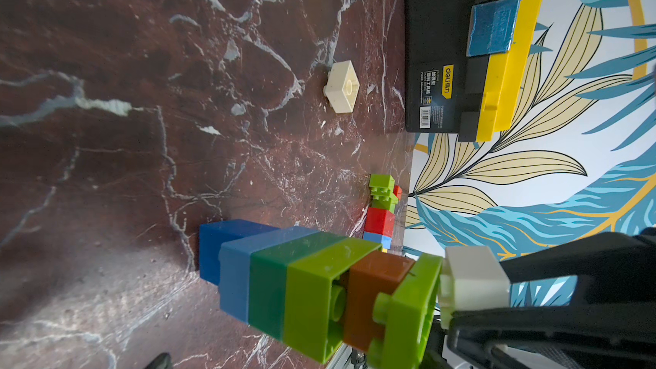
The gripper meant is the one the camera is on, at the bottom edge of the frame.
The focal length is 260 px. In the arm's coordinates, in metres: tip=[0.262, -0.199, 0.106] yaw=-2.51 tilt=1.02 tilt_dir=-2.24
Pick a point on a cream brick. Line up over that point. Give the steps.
Cream brick: at (473, 283)
Where the gripper would land: (295, 362)
Gap right in the image ≈ 0.051 m
Gap up in the image ≈ 0.022 m
Image right, in the arm's axes = (cos(yaw), sin(yaw)) = (cos(-2.51), sin(-2.51)) = (-0.807, -0.590)
Image up, in the arm's axes = (-sin(yaw), cos(yaw)) = (0.590, -0.807)
Move = gap right × image right + gap up × image up = 0.051 × (-0.807, -0.590) + 0.022 × (0.590, -0.807) = (-0.028, -0.048) m
New position = tip + move = (0.262, -0.199) + (-0.028, -0.048) = (0.234, -0.247) m
Distance to move = √((-0.028)² + (-0.048)²) = 0.056 m
Lined up already (within 0.02 m)? 0.056 ≥ 0.02, so no
